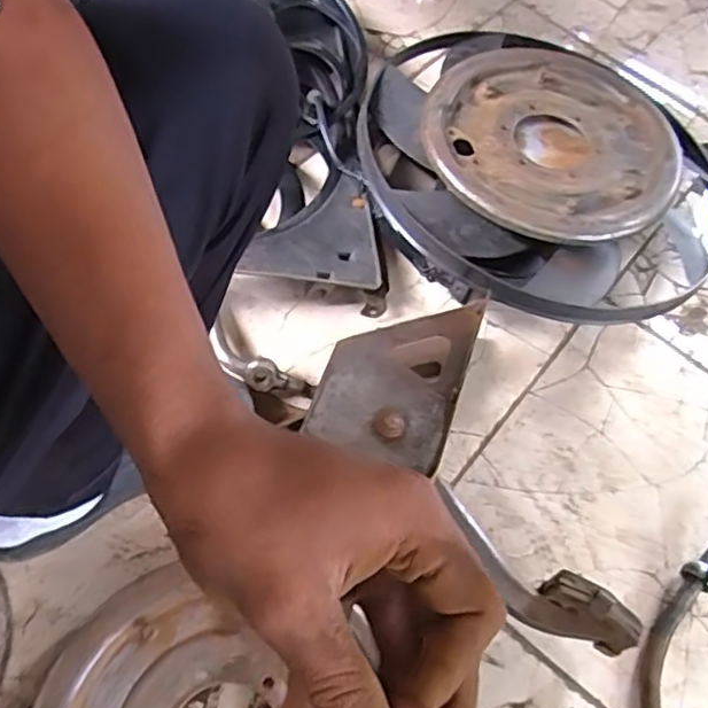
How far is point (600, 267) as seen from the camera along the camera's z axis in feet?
2.45

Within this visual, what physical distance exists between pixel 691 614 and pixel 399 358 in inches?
15.07

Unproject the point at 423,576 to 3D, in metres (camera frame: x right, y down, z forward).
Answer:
(0.024, 0.074, 0.227)

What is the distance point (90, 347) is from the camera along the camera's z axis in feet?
0.86

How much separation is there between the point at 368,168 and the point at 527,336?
267 millimetres

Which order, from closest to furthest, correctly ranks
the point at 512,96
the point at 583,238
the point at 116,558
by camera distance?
the point at 116,558 → the point at 583,238 → the point at 512,96

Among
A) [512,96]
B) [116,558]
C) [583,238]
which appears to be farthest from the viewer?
[512,96]

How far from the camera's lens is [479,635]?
0.729 feet

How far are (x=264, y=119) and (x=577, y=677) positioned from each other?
1.839 ft

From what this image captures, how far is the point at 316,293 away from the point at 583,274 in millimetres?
294

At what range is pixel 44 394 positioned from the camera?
0.38 metres

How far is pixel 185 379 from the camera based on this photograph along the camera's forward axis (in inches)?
9.58

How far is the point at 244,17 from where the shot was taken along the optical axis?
1.198 feet

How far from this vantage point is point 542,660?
2.098ft

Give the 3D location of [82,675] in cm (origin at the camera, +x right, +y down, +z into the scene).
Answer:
(-22.0, 26.1, 56.5)

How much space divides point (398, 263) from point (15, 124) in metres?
0.57

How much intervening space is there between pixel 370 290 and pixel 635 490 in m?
0.36

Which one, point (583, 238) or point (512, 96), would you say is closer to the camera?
point (583, 238)

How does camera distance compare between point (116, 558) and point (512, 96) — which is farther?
point (512, 96)

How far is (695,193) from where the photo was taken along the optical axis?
2.941 feet

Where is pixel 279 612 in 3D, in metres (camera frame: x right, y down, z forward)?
(-0.023, 0.079, 0.212)

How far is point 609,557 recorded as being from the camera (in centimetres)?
68.8

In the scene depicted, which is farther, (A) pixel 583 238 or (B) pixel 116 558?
(A) pixel 583 238
